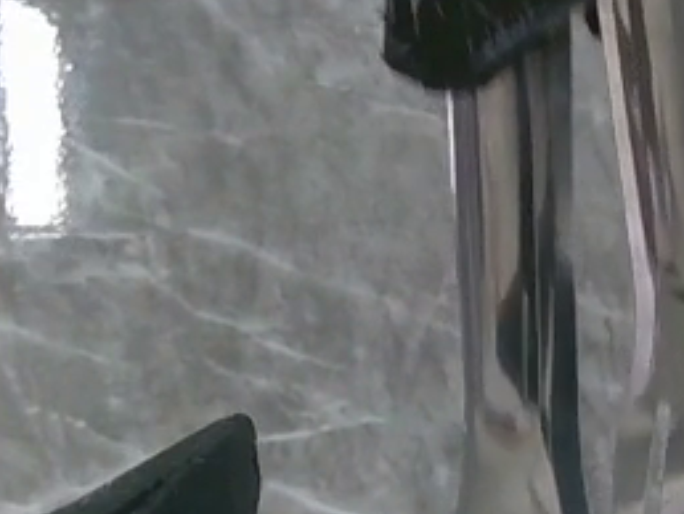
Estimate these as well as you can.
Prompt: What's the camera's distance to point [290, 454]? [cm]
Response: 39.5

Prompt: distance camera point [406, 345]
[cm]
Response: 39.9

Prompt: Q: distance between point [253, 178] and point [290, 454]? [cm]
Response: 10.4

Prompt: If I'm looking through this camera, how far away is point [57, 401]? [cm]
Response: 39.1

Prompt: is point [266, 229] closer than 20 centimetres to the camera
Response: no

